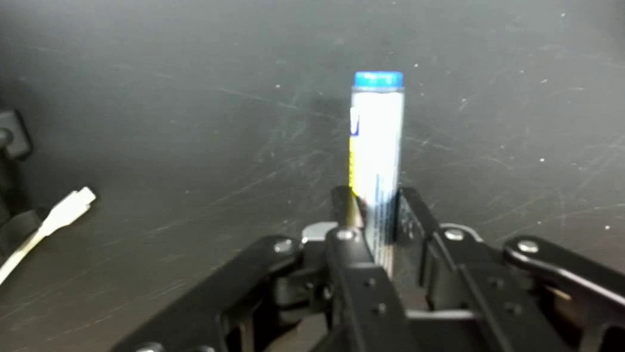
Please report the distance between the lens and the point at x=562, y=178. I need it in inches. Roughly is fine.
Roughly 9 inches.
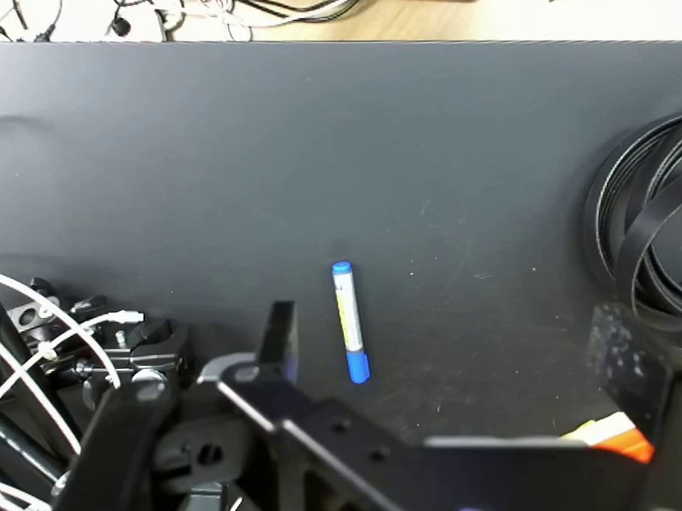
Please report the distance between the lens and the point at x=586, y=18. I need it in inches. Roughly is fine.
Roughly 50 inches.
